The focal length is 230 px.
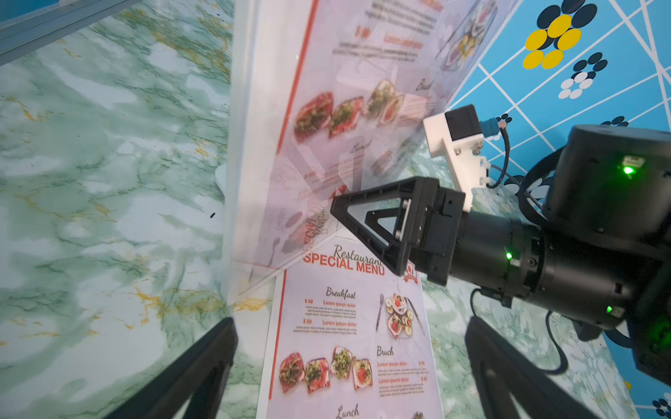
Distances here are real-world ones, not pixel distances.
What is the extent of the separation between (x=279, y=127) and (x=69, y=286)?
20.3 centimetres

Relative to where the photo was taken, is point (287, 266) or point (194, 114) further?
point (194, 114)

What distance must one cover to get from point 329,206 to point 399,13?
0.465 feet

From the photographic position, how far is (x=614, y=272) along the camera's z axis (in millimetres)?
145

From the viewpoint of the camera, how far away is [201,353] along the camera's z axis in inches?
2.92

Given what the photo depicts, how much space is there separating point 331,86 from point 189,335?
0.209m

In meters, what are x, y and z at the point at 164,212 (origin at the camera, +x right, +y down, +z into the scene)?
(-0.168, 0.013, 0.215)

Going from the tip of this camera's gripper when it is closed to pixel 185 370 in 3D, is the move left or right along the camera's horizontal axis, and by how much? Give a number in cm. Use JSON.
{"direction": "left", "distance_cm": 4.7}

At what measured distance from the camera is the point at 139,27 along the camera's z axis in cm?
28.8

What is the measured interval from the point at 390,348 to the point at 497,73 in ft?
1.710

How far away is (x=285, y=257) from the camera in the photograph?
22.1cm

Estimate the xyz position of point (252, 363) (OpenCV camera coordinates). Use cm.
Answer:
(-8.1, 13.4, 20.1)

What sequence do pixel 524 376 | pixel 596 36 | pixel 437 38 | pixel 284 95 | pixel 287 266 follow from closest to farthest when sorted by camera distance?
pixel 524 376
pixel 284 95
pixel 437 38
pixel 287 266
pixel 596 36

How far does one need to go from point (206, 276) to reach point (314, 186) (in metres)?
0.137

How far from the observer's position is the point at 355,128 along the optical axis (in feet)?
0.486

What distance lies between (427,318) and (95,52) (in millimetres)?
486

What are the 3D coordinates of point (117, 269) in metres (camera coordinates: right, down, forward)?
(-0.179, 0.053, 0.182)

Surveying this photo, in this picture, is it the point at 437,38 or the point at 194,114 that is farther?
the point at 194,114

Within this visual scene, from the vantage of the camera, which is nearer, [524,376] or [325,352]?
[524,376]

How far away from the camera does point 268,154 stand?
102 millimetres

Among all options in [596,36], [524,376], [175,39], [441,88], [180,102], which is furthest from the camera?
[596,36]

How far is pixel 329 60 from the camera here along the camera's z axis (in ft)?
0.300

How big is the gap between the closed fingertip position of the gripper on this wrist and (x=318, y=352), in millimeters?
169

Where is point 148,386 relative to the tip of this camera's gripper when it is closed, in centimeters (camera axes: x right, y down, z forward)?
(-5.1, -0.4, -3.4)

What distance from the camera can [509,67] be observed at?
1.540 feet

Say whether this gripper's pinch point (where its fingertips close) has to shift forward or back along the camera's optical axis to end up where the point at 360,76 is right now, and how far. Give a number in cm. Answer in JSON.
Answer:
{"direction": "forward", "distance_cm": 1.9}

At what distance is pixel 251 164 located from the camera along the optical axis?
99mm
